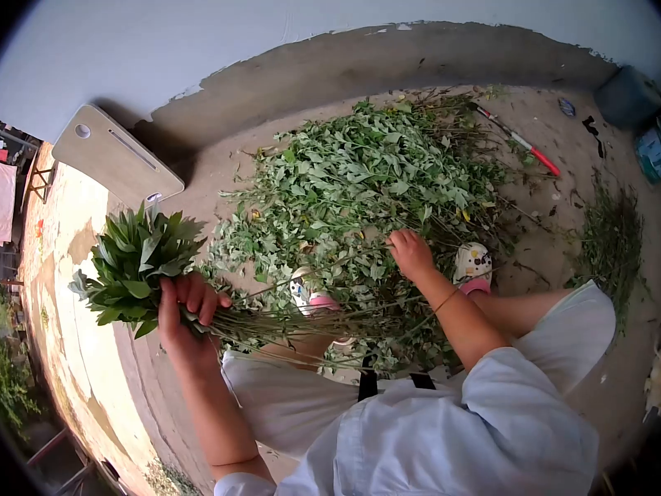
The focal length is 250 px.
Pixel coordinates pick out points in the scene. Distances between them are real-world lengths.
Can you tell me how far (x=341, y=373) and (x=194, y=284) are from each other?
63.9 cm

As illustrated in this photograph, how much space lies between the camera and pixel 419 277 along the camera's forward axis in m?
0.458

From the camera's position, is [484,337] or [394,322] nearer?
[484,337]

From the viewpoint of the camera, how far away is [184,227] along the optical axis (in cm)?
22.5

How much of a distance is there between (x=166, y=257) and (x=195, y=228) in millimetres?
47

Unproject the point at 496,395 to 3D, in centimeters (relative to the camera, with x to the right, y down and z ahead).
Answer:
(16.0, 14.8, 17.8)

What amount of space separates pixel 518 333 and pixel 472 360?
0.178 m

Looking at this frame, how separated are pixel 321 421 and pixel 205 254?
715mm

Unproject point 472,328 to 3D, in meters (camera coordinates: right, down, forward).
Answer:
(0.203, 0.118, 0.313)

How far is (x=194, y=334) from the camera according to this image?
0.705 feet

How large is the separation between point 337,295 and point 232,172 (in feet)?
1.874

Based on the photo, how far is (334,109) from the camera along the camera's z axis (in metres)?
0.787

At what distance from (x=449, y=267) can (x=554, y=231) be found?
1.299 ft

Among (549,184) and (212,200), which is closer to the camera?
(549,184)

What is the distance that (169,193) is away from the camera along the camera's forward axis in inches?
34.08

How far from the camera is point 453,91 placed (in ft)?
2.260

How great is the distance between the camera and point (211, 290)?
0.239 meters

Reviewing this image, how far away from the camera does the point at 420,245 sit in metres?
0.481

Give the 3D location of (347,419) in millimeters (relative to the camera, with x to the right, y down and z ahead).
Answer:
(18, 208, 254)

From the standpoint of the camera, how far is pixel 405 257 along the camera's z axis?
1.554ft

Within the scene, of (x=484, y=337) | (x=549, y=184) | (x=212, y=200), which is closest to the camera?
(x=484, y=337)

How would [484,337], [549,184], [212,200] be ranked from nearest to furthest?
[484,337]
[549,184]
[212,200]
